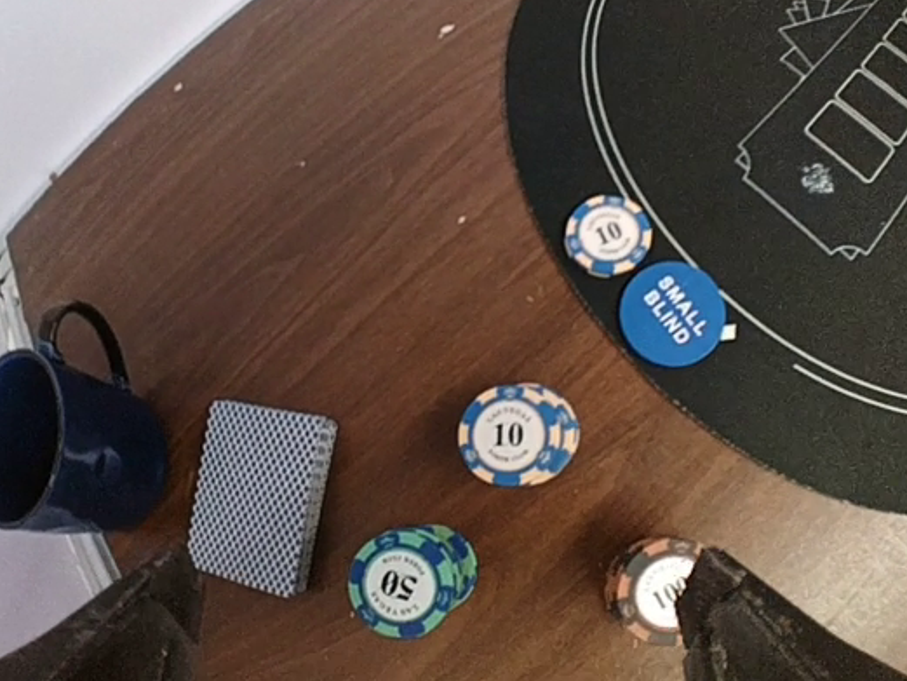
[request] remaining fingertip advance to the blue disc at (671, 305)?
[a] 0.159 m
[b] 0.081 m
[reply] a
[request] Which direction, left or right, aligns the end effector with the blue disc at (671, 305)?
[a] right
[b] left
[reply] a
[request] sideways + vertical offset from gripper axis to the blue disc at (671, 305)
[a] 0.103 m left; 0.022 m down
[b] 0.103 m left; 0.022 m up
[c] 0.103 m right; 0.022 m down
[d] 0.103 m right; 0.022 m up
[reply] c
